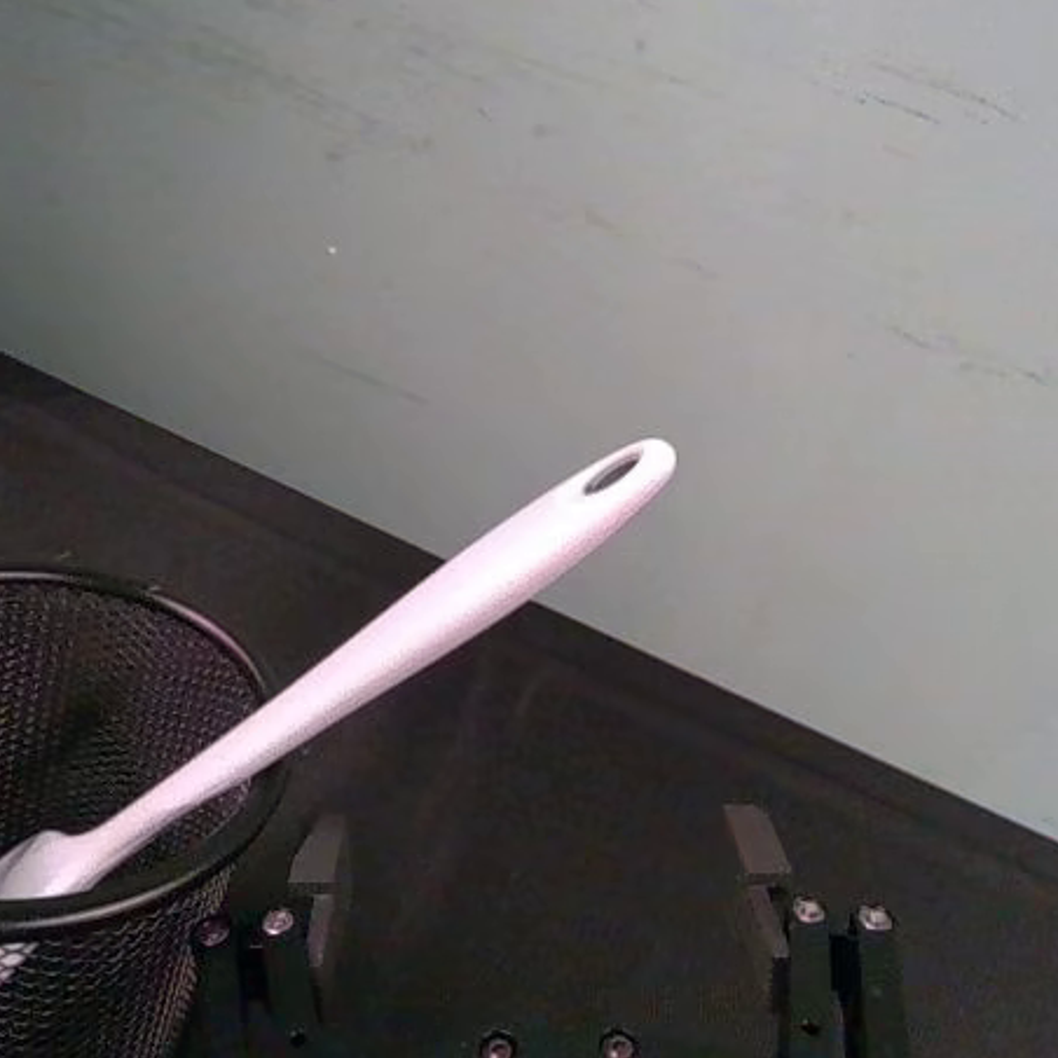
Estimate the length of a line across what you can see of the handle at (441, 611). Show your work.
True size ≈ 12.9 cm
Opposite edges: (89, 853), (672, 453)
Size in the image = √((672 − 89)² + (853 − 453)²) = 707 px
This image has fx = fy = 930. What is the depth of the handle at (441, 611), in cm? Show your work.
Distance from the camera = focal length × true size / size in the image = 930 × 12.9 / 707 = 17.0 cm
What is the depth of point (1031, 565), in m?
0.673
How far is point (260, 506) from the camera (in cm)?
42.4
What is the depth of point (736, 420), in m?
0.696
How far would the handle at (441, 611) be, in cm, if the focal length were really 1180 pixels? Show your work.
Distance from the camera = focal length × true size / size in the image = 1180 × 12.9 / 707 = 21.5 cm
